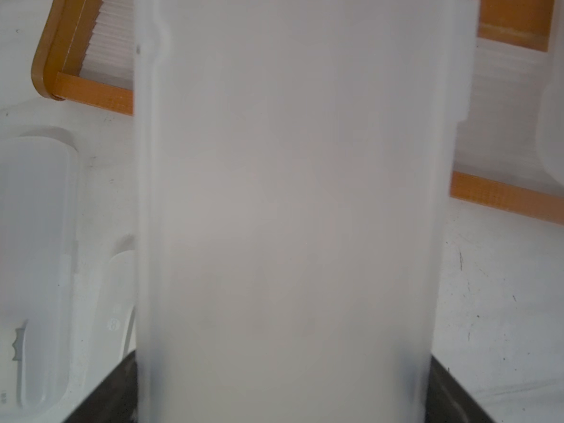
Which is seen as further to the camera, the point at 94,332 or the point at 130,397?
the point at 94,332

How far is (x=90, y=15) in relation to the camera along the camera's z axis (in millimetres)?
287

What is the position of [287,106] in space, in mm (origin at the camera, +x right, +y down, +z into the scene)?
(1, -22, 70)

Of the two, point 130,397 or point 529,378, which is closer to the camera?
point 130,397

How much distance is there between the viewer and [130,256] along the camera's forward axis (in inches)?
11.10

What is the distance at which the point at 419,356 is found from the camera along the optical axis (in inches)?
3.33

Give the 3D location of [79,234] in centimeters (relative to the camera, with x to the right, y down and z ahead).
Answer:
(-17.7, 1.8, 28.2)

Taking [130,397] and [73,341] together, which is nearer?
[130,397]

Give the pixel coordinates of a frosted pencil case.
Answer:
(290, 195)

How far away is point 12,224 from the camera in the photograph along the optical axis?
0.922 ft

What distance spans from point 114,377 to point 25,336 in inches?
10.56

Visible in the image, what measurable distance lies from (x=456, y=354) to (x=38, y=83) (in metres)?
0.410

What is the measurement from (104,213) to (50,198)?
0.049m

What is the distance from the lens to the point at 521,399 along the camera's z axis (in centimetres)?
27.6

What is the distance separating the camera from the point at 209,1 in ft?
0.216

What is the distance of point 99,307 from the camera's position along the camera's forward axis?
0.279m

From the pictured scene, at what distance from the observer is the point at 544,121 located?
4.96 inches

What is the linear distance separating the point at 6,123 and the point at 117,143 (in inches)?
4.18
